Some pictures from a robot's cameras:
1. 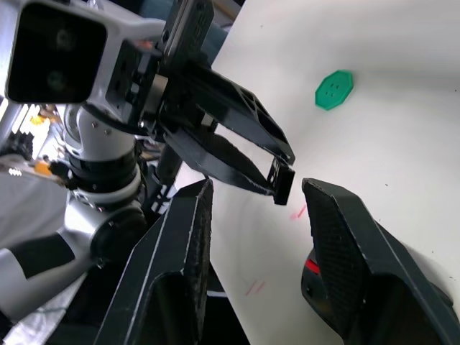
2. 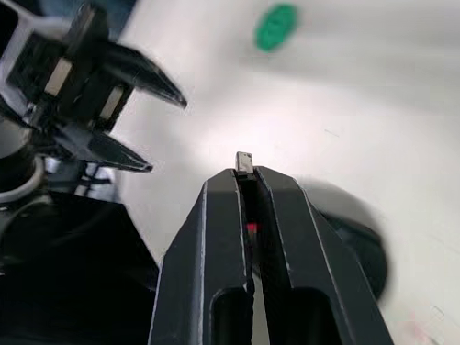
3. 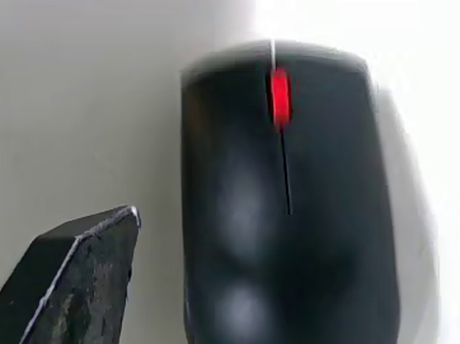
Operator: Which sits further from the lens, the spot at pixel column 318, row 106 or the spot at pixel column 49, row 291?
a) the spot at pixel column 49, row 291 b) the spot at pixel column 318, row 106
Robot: b
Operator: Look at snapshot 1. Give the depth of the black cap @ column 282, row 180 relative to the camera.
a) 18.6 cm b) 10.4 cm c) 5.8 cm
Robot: b
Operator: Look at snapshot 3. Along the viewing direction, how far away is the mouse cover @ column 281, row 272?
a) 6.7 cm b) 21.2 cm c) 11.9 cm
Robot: c
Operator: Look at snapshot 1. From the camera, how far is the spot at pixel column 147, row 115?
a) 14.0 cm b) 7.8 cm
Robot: a
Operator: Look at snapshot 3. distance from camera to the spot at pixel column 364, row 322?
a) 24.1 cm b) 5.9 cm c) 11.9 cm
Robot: c
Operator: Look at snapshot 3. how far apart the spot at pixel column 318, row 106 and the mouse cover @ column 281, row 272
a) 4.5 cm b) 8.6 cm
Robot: a
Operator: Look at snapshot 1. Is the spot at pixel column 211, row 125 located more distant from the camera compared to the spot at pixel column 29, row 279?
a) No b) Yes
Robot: a
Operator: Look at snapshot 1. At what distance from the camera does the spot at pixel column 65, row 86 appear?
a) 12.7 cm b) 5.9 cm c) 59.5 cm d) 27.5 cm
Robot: a
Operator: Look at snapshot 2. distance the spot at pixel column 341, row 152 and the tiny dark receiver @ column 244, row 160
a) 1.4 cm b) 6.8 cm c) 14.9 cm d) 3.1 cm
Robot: c
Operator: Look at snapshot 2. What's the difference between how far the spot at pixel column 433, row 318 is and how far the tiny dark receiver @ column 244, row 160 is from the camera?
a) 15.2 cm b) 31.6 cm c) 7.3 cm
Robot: c
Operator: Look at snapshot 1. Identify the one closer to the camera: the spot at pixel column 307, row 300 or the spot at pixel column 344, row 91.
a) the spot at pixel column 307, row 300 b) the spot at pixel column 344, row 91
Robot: a
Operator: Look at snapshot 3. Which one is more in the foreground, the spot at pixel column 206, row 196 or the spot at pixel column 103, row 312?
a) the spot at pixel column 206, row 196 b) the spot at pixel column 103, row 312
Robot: b
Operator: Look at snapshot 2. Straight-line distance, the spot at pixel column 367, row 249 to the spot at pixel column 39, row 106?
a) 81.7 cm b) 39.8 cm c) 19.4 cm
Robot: c
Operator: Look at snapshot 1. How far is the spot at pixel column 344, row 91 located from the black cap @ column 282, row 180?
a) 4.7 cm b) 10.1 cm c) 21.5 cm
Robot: c
